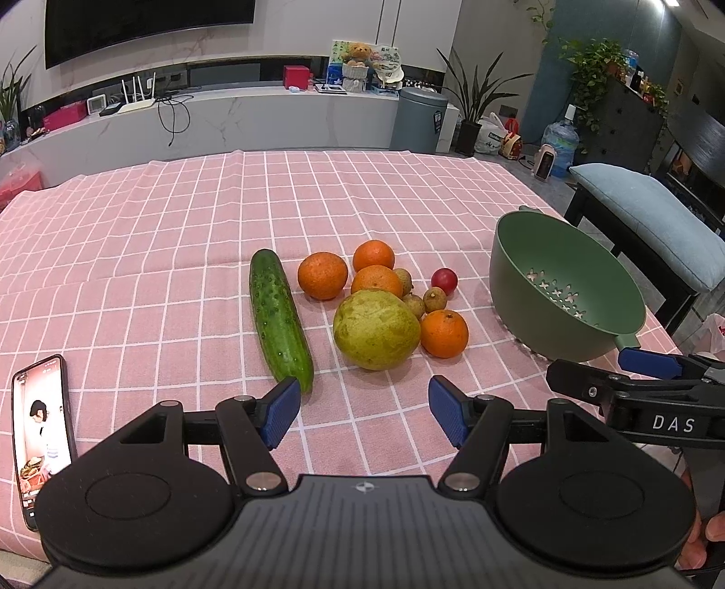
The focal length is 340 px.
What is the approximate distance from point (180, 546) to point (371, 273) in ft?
0.846

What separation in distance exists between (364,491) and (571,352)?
0.268 metres

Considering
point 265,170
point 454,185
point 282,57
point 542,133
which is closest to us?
point 265,170

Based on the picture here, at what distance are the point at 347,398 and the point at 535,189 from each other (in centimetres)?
200.6

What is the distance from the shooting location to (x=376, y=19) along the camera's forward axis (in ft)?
4.493

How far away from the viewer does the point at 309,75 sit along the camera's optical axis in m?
1.440

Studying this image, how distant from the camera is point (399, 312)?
0.751 ft

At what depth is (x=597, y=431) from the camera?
0.219 feet

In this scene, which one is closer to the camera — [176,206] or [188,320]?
[188,320]

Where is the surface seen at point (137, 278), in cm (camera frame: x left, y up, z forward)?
(22.9, 2.1, 28.4)

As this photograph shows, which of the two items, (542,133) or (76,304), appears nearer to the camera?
(76,304)

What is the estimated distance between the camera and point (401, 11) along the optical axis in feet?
4.440

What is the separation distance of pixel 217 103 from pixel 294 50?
53.2 centimetres

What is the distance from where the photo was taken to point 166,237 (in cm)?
34.1

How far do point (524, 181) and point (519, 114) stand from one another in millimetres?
707

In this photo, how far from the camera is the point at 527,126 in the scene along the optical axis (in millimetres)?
2130

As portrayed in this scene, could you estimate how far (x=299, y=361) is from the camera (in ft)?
0.722

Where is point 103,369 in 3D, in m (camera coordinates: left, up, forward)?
(0.212, -0.056, 0.208)

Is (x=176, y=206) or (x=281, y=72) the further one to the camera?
(x=281, y=72)

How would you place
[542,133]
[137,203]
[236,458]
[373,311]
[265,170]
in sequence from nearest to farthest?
[236,458]
[373,311]
[137,203]
[265,170]
[542,133]

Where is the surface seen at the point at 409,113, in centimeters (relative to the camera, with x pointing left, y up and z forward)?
(-21.9, 90.4, 144.6)

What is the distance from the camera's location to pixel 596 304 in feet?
1.130

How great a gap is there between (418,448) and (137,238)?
37.5 centimetres
